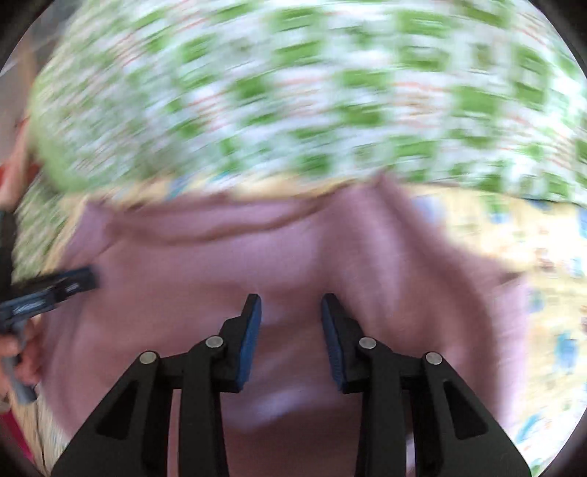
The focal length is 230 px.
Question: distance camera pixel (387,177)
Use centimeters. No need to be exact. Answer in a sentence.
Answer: Pixel (387,177) sits 15 cm from the camera.

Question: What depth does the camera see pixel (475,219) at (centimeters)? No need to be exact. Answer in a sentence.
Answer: The estimated depth of pixel (475,219) from the camera is 12 cm.

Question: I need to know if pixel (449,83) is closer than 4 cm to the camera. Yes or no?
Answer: no

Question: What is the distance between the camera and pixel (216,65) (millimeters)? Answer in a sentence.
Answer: The distance from the camera to pixel (216,65) is 122 mm.

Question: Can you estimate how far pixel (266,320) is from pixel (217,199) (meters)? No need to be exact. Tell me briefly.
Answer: Straight-line distance, pixel (217,199) to pixel (266,320): 0.12 m.

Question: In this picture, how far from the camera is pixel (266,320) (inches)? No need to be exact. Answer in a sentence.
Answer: From the viewpoint of this photo, pixel (266,320) is 5 in away.

